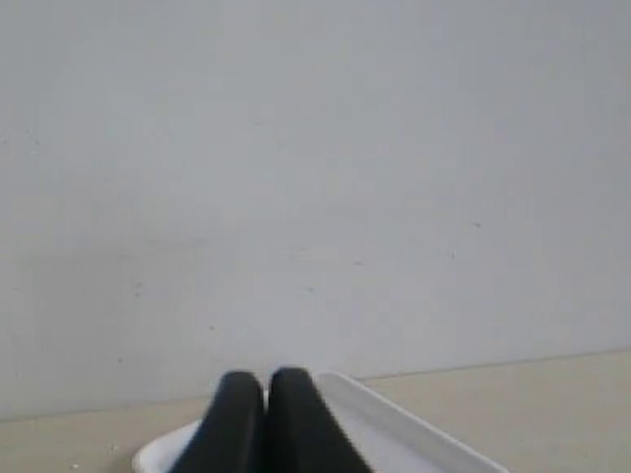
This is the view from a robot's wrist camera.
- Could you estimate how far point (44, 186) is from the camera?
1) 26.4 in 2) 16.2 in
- 1) 26.4 in
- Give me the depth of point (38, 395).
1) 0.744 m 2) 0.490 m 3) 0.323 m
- 1) 0.744 m
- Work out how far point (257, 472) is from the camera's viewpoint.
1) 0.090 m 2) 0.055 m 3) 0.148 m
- 1) 0.090 m
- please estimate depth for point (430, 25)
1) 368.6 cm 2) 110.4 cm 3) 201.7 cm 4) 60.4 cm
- 4) 60.4 cm
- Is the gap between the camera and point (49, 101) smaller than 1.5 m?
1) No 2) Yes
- 2) Yes
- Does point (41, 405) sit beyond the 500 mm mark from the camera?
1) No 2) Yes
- 2) Yes
